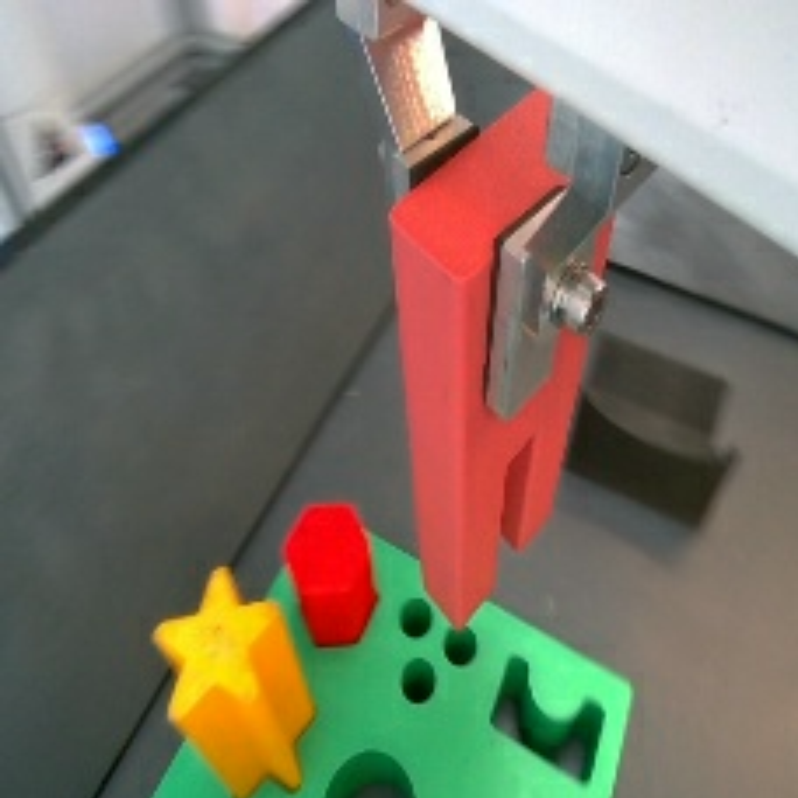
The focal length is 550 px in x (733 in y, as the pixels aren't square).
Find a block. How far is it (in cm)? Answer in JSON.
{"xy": [239, 698], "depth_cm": 22.9}
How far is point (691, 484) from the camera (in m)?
0.426
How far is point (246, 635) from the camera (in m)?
0.241
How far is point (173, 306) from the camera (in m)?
0.410
